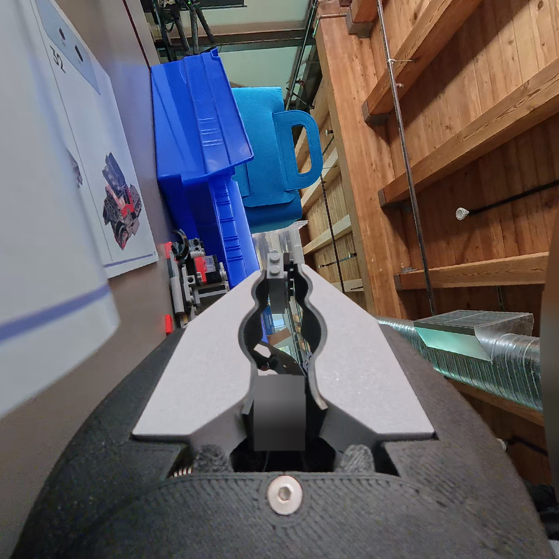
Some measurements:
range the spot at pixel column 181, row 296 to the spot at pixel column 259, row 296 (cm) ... 15.1
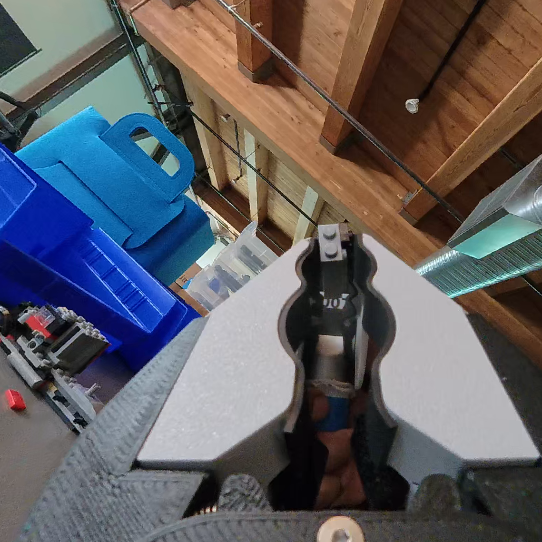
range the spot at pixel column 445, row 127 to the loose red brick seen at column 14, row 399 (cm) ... 361.5
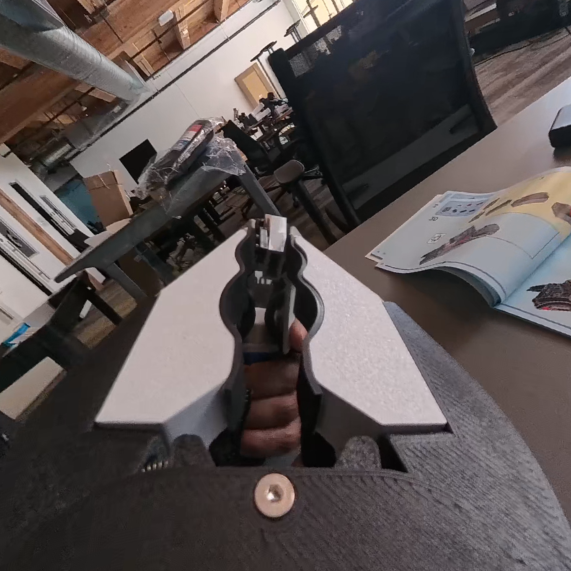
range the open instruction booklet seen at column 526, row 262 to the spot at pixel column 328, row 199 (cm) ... 297.8
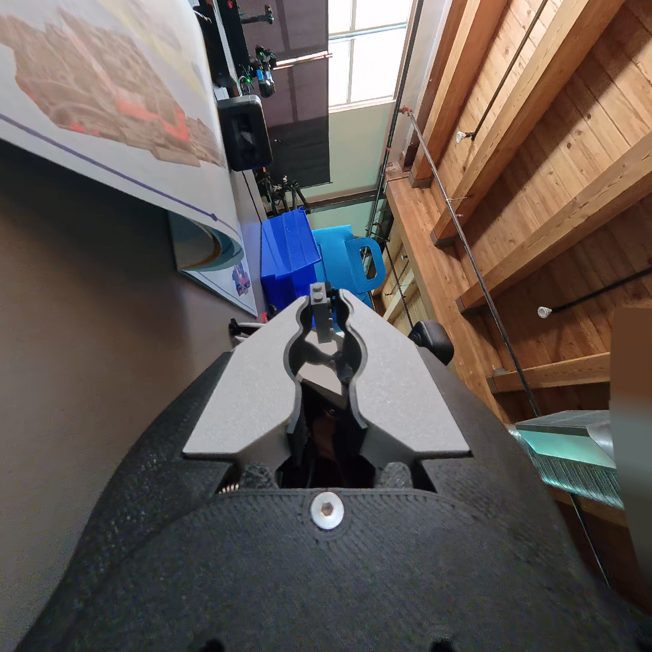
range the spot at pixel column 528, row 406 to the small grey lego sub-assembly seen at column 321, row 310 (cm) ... 447.9
